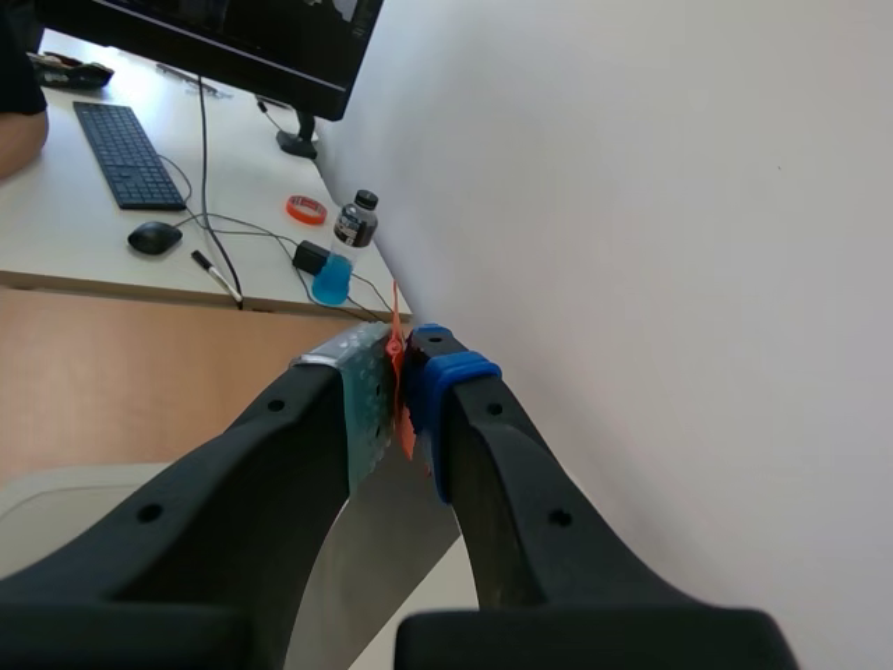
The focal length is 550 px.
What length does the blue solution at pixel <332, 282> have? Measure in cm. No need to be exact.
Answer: Roughly 10 centimetres
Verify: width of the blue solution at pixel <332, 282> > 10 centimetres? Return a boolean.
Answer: False
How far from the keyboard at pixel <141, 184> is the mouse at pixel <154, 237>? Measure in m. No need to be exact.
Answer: Roughly 0.18 metres
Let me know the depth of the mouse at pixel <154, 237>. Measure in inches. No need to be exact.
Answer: Roughly 35 inches
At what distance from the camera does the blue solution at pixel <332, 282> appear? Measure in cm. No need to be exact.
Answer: Roughly 100 centimetres
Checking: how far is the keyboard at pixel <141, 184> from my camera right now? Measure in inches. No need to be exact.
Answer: Roughly 40 inches
